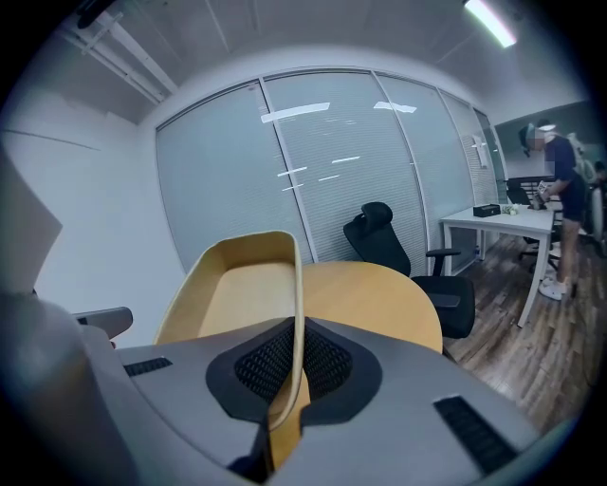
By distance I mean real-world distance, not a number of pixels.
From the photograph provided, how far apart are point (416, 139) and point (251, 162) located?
1457mm

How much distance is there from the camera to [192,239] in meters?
0.958

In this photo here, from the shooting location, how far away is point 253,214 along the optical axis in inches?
37.90

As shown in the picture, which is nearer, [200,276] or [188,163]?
[200,276]

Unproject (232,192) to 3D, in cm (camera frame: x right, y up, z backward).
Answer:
(-49.0, 37.9, -92.2)

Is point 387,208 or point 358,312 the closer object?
point 358,312

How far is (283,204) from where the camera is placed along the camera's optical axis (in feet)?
3.163

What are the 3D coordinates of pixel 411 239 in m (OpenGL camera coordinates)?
(0.957, 0.054, -1.082)

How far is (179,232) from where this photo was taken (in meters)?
0.939

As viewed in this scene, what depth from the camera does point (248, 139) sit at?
856mm

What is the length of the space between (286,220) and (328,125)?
78.6 cm

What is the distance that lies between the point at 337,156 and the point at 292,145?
12.87 inches

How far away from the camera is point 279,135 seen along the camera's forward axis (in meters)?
0.864

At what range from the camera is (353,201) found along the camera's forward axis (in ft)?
3.256

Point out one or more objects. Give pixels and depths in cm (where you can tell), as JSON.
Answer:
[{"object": "container", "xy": [249, 284], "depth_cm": 15.2}, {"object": "person", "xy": [557, 190]}, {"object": "desk", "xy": [494, 219]}]

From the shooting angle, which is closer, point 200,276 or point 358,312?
point 200,276

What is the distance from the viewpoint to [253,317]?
13.4cm

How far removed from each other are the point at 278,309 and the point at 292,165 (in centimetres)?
99.8
